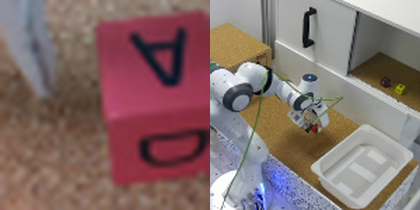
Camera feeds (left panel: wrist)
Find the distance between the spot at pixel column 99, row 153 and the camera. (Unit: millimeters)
The depth is 186 mm.
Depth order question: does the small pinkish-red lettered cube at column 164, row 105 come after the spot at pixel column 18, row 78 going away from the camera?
no
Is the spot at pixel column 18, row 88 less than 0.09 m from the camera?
no
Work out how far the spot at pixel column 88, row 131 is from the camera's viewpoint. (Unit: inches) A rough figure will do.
7 in.
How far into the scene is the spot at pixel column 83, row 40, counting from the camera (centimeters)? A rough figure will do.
Looks like 21 cm.
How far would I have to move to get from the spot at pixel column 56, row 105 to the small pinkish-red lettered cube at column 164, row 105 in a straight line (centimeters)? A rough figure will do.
Just about 5 cm.
